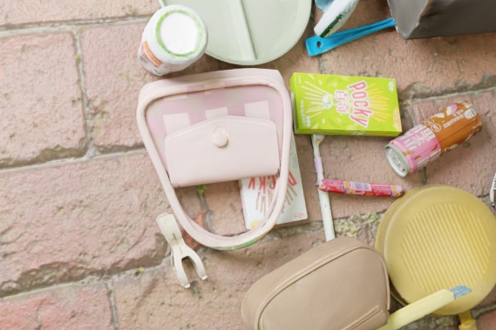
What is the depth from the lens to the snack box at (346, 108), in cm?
113.8
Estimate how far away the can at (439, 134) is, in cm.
118.6
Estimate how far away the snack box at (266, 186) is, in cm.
110.8
